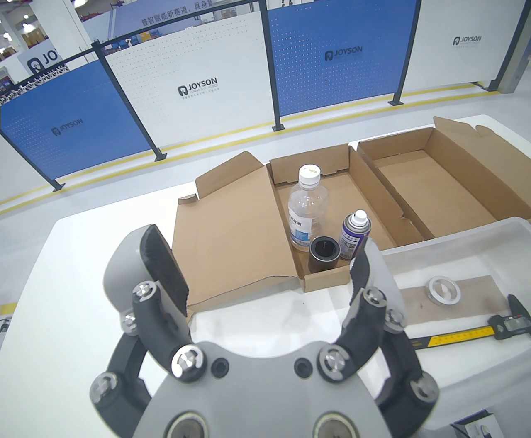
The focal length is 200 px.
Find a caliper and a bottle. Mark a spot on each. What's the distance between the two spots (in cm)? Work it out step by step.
Caliper: pixel (469, 334), depth ≈ 27.1 cm
Bottle: pixel (305, 207), depth ≈ 30.5 cm
Offset across the image ≈ 31.3 cm
Depth offset = 30.5 − 27.1 = 3.4 cm
Straight-line distance = √(offset across the image² + depth offset²) = √(31.3² + 3.4²) = 31.5 cm
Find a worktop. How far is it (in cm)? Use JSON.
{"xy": [83, 270], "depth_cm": 48.1}
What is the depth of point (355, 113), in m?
2.250
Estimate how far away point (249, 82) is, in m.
1.986
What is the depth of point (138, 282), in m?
0.095
